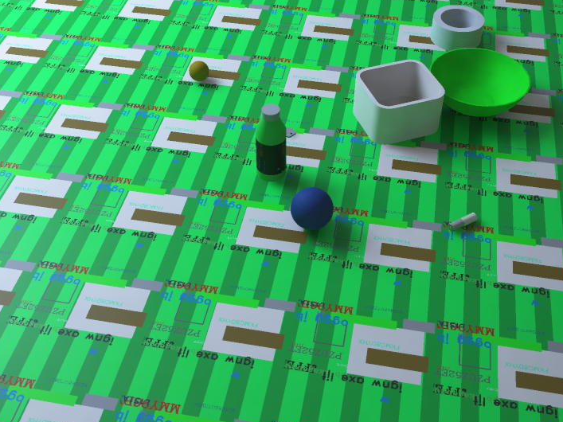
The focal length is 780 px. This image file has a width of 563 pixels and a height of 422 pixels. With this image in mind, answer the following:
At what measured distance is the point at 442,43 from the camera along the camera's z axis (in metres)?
1.631

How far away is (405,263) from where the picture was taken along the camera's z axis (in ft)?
3.993

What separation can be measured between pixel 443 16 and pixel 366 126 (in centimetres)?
39.4

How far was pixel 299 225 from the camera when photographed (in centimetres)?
124.5

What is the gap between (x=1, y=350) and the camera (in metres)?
1.100

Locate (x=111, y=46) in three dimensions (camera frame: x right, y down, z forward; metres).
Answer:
(-0.357, -0.346, 1.640)

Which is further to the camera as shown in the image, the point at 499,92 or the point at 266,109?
the point at 499,92

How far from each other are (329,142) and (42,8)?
30.59 inches

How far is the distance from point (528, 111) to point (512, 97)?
0.136ft

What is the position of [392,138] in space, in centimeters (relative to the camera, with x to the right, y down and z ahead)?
(20.2, -13.1, 141.2)

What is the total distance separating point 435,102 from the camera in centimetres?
138.5

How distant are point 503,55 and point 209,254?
721mm

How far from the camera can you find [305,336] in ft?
3.670

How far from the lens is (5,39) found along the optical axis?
165.8cm

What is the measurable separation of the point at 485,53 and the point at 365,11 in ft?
1.084

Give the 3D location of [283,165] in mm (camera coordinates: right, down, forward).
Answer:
(4, -79, 1337)

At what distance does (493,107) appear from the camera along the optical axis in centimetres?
140.2

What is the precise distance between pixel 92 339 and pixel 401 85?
0.760 metres

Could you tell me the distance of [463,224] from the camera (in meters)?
1.263
